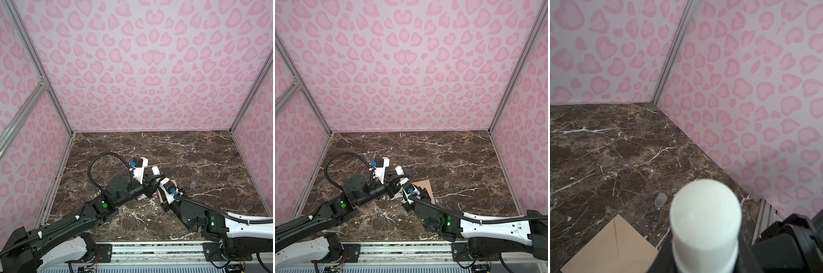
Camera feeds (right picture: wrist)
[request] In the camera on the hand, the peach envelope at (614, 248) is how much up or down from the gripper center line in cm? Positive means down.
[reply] 22.7
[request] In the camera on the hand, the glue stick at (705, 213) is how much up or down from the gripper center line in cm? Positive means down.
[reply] -3.8
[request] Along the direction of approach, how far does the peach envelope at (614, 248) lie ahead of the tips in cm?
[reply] 11.4
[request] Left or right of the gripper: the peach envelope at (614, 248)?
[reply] left
